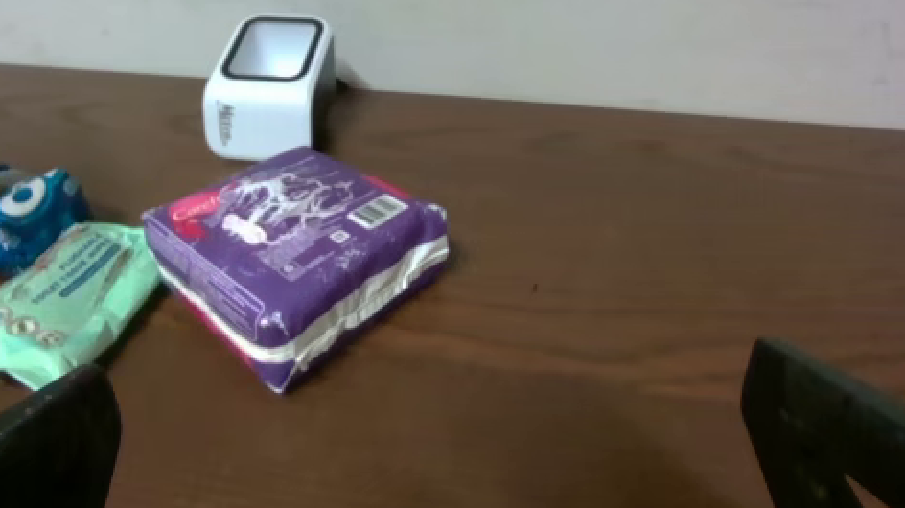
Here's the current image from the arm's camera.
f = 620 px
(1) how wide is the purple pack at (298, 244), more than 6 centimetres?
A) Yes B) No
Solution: A
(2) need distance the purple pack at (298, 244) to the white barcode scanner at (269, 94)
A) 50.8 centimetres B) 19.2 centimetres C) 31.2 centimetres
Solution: B
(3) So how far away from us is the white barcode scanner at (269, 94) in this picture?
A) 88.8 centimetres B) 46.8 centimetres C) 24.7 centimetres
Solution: B
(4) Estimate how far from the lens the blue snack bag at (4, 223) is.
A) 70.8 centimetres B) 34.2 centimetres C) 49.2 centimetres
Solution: B
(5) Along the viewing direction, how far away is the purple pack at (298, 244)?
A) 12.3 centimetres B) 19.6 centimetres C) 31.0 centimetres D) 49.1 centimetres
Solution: C
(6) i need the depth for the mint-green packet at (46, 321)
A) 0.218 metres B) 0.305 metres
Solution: B
